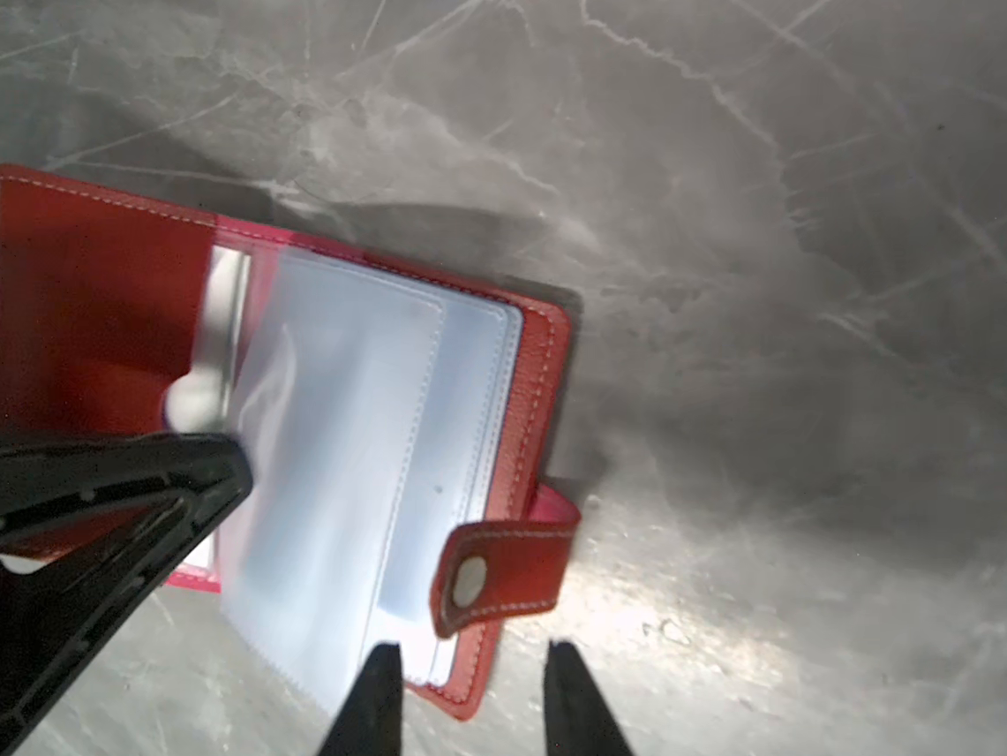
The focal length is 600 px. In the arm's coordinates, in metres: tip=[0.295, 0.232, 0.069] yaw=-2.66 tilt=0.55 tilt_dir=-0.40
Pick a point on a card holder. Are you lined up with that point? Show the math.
Card holder: at (96, 260)
Where the gripper would land: (497, 606)
Offset right in the image ≈ -0.113 m
Offset up in the image ≈ 0.067 m
Image right, in the arm's axes = (cos(yaw), sin(yaw)) = (cos(-2.66), sin(-2.66)) = (-0.886, -0.463)
Image up, in the arm's axes = (-sin(yaw), cos(yaw)) = (0.463, -0.886)
Move = offset right * image right + offset up * image up = -0.113 * (-0.886, -0.463) + 0.067 * (0.463, -0.886) = (0.131, -0.007) m
New position = tip + move = (0.295, 0.232) + (0.131, -0.007) = (0.426, 0.225) m
Length of the move = sqrt(0.131^2 + (-0.007)^2) = 0.131 m
Lined up (within 0.02 m)? 0.131 >= 0.02, so no
